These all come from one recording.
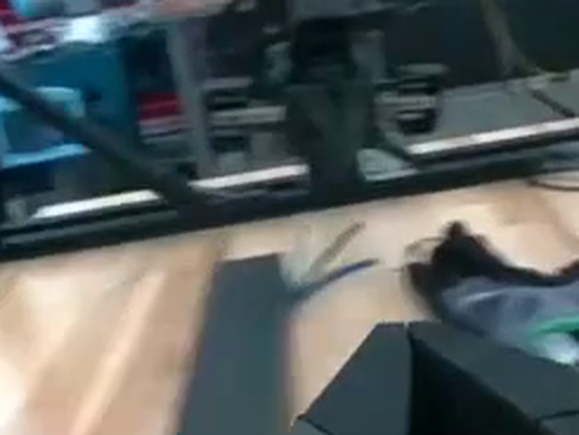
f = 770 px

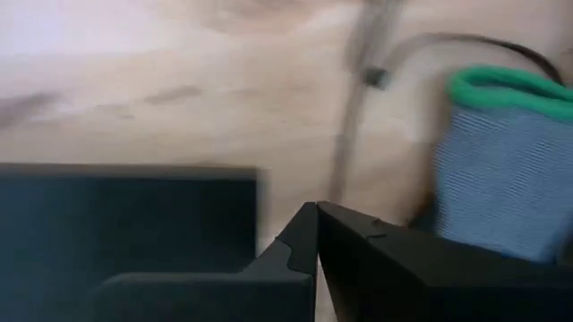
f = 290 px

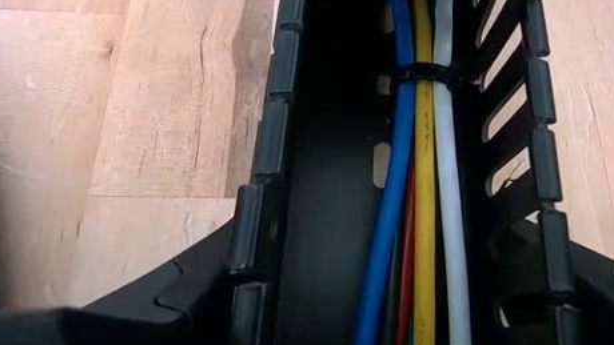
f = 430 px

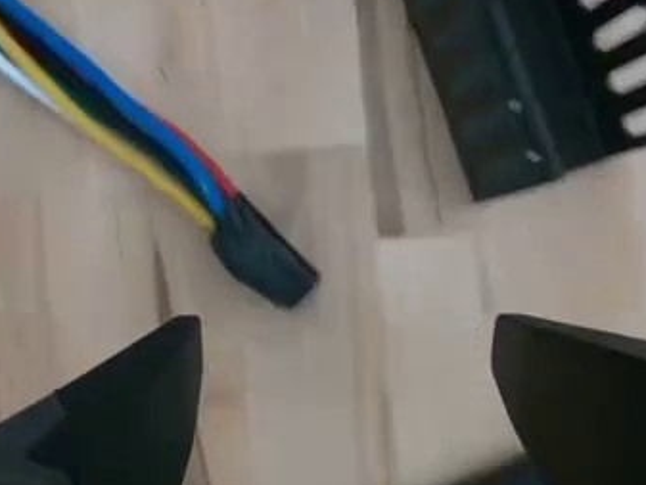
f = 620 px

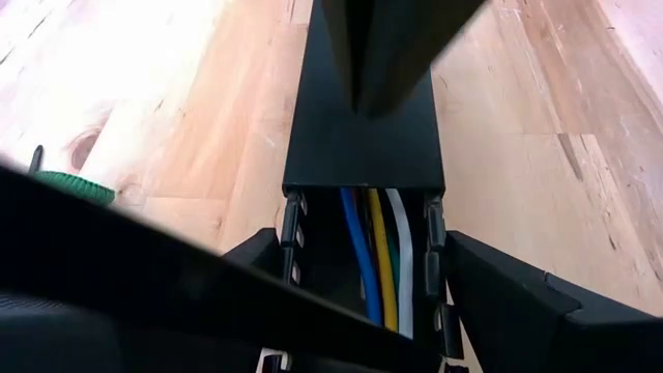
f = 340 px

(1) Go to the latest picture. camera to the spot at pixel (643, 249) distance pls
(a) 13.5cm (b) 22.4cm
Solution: (a) 13.5cm
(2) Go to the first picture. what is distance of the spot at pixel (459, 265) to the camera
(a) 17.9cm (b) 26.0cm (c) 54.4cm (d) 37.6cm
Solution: (c) 54.4cm
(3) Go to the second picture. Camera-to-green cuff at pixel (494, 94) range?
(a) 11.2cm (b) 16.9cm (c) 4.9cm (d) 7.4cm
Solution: (a) 11.2cm
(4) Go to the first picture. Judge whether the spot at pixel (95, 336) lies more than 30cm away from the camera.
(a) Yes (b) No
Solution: (a) Yes
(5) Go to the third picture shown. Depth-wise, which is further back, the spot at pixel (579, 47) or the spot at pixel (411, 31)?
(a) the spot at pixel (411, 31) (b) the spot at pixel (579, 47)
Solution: (b) the spot at pixel (579, 47)
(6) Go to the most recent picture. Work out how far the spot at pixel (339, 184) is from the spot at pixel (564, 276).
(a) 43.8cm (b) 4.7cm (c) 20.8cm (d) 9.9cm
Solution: (d) 9.9cm
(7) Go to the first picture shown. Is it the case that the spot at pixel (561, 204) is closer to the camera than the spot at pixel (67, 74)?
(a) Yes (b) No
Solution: (a) Yes
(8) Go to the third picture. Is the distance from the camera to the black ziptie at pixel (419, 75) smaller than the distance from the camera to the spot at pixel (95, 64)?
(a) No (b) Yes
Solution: (b) Yes
